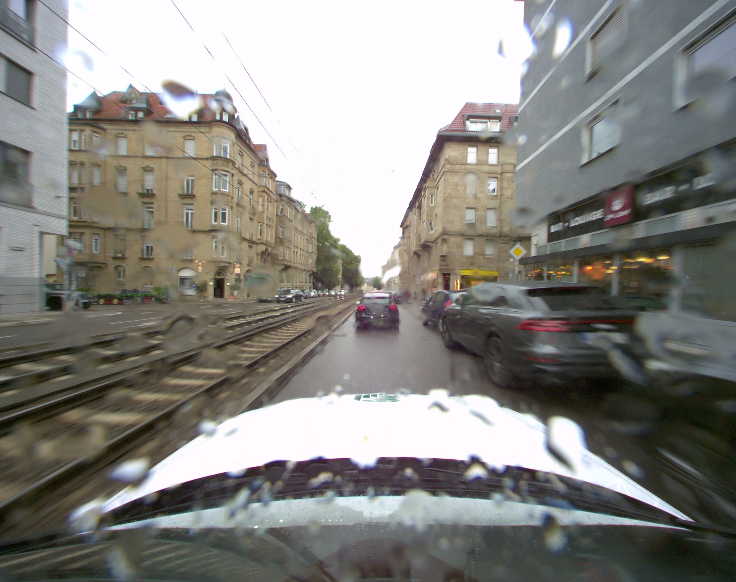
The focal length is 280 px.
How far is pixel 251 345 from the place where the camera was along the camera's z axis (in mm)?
7675

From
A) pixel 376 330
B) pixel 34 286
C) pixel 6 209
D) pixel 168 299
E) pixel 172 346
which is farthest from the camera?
pixel 168 299

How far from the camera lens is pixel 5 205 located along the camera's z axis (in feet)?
38.7

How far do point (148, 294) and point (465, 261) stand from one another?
30.6 meters

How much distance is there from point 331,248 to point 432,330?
72351 millimetres

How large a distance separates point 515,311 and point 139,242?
1454 inches

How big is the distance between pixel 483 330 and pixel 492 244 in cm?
2667

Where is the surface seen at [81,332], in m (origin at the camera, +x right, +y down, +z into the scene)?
(-9.23, 1.34, 8.70)

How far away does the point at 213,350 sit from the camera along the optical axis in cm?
656

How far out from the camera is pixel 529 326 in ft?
12.2

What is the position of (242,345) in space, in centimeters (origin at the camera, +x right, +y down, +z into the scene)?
(-362, 152, 763)

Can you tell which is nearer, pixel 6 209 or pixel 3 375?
pixel 3 375

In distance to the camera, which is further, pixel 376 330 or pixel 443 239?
pixel 443 239

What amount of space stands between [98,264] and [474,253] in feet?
129

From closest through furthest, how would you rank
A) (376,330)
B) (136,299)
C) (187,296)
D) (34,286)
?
(376,330) → (34,286) → (136,299) → (187,296)

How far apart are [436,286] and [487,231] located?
758cm

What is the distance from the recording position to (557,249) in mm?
10761

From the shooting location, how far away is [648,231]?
7136 mm

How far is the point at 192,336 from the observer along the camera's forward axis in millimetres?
8153

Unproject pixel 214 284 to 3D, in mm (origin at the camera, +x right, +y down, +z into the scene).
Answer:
(-18038, -604, 31272)

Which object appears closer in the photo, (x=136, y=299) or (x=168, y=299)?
(x=136, y=299)

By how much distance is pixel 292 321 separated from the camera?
1285cm

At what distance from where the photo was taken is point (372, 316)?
1048 centimetres
